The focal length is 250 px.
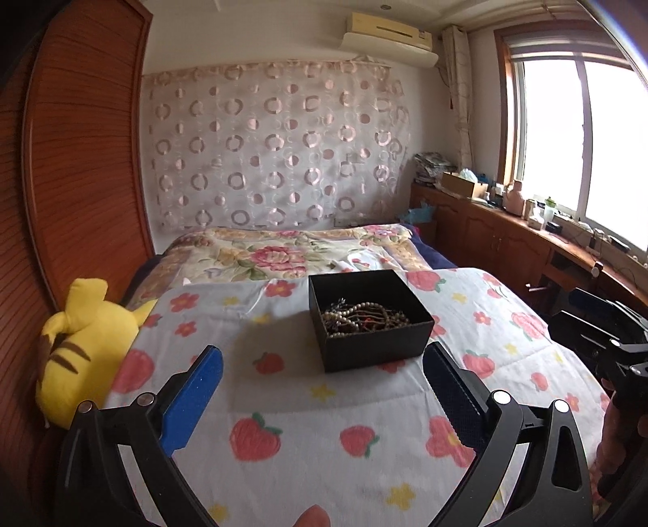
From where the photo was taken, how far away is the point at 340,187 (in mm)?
2080

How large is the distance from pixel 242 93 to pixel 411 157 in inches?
62.71

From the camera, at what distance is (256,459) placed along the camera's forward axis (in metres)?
0.170

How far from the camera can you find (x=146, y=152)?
1.526 metres

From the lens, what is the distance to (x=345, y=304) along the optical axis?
1.178 ft

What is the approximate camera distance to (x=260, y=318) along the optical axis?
0.349m

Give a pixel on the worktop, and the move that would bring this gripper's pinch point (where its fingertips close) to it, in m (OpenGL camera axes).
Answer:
(308,409), offset (-0.015, -0.098, -0.092)

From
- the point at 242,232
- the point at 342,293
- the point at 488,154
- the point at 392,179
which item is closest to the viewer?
the point at 342,293

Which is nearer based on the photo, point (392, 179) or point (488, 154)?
point (488, 154)

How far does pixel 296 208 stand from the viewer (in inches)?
82.42

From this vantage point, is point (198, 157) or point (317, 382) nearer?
point (317, 382)

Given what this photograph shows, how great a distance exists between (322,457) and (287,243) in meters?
1.210

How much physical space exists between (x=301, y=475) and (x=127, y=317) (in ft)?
1.970

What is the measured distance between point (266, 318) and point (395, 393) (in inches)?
7.98

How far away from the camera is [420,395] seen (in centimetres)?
23.3

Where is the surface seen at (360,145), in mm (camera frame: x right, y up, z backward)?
(312, 1115, -1914)

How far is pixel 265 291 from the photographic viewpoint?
1.335 ft

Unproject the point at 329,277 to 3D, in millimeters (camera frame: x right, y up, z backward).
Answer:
(7, -3, -345)

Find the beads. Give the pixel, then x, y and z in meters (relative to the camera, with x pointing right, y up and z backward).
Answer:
(364,318), at (0.052, -0.054, -0.310)
